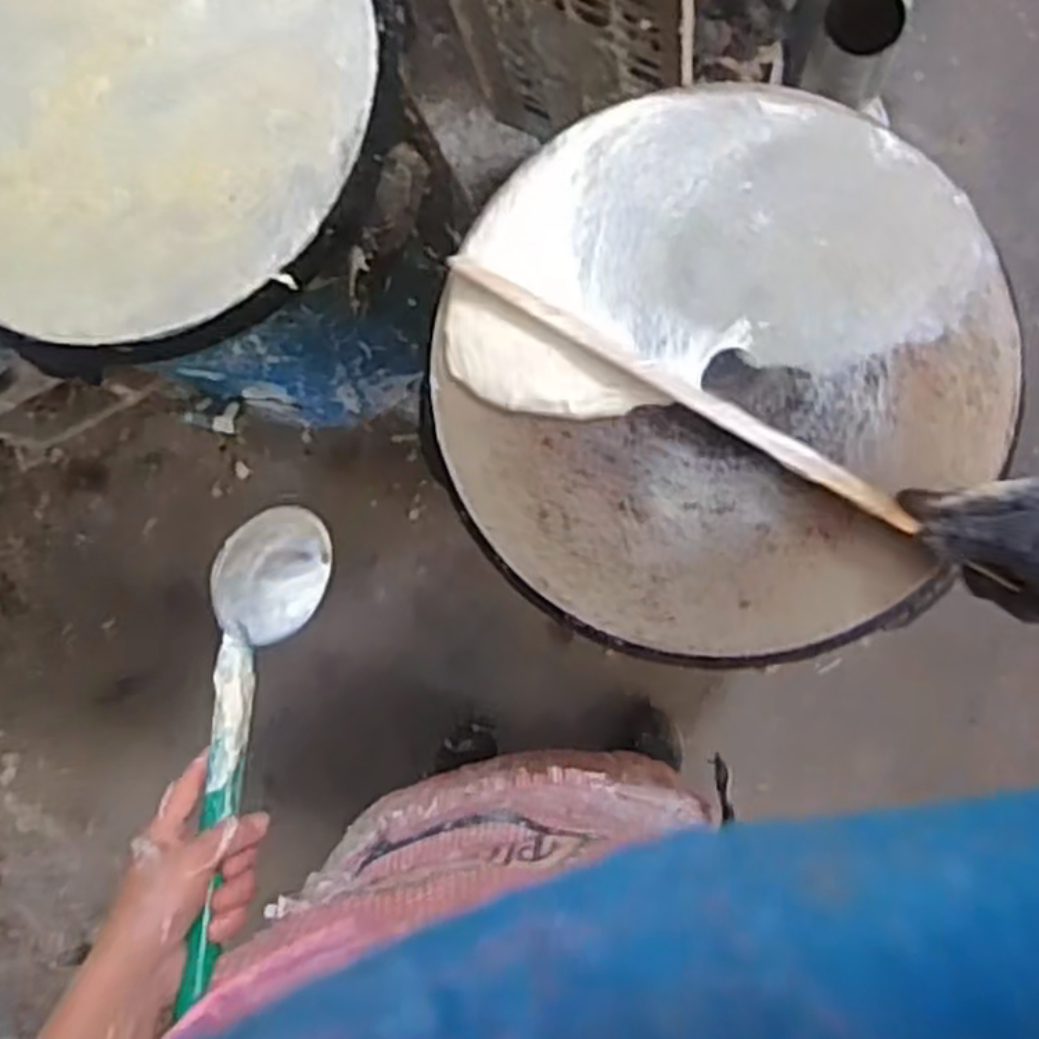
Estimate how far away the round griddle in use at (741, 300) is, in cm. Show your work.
Opposite edges: (425, 376), (1021, 376)
Actual span ≈ 39.1 cm
Span in pixels = 1021 - 425 = 596 px
Focal length ≈ 970 px
Depth = focal length × actual span / span in pixels = 970 × 39.1 / 596 = 63.6 cm
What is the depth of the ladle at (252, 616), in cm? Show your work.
Opposite edges: (320, 518), (174, 1015)
Actual span ≈ 32.0 cm
Span in pixels = √((320 - 174)² + (1015 - 518)²) = 518 px
Depth = focal length × actual span / span in pixels = 970 × 32.0 / 518 = 59.9 cm
